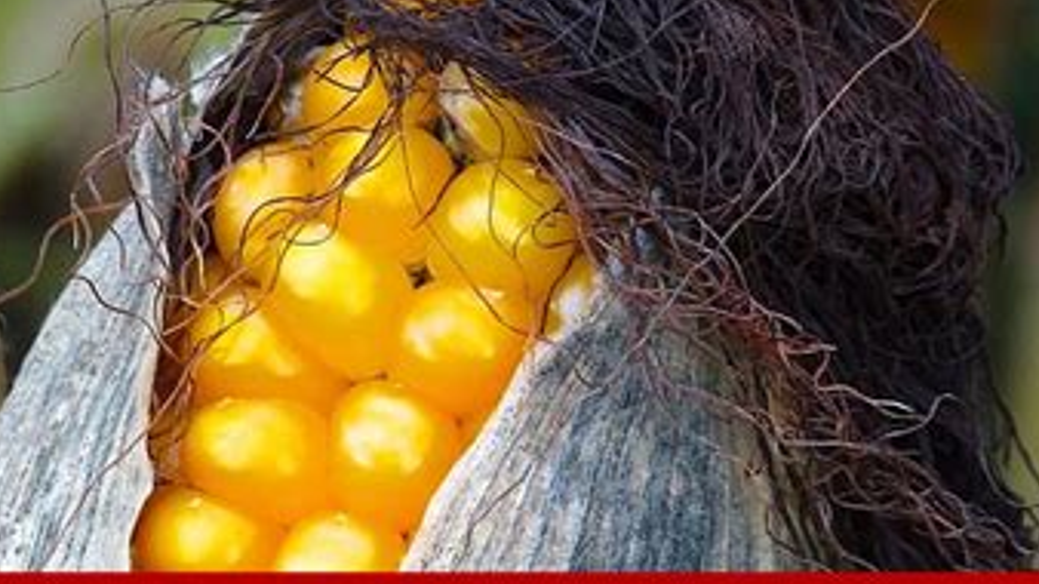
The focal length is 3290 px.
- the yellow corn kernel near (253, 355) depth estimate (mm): 208
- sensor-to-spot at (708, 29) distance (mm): 207
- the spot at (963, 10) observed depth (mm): 329
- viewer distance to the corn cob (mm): 206
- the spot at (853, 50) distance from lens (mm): 214
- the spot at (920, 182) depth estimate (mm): 217
